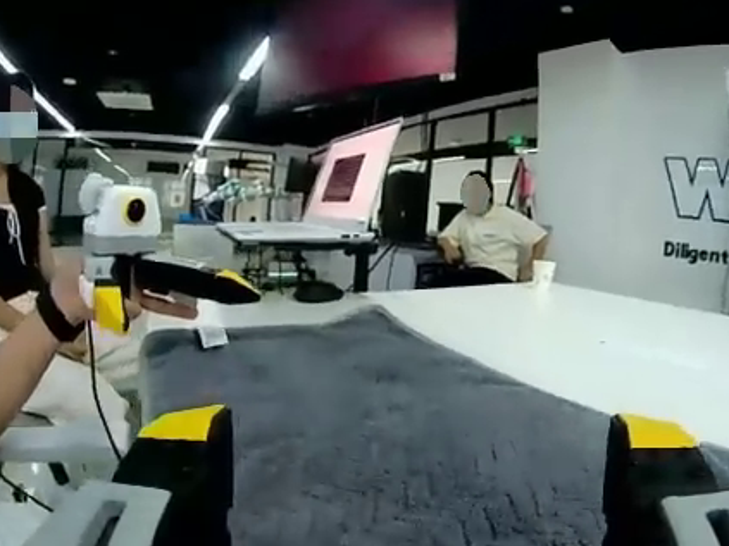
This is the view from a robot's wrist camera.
Which of these two is further from the camera: the spot at x=450, y=276, the spot at x=195, y=436? Answer: the spot at x=450, y=276
From where the camera sits, does the spot at x=398, y=295 lie nearer than the seated person at x=493, y=236? Answer: yes
Give me the direct distance from the seated person at x=493, y=236 to the spot at x=643, y=198. Answer: 1.2 meters
Is the spot at x=459, y=117 out past 3 meters from the camera? Answer: yes
Please report the distance between the lens and the spot at x=474, y=166. Answer: 4.0 meters
the spot at x=359, y=166 further than 1.2 meters from cam Answer: no
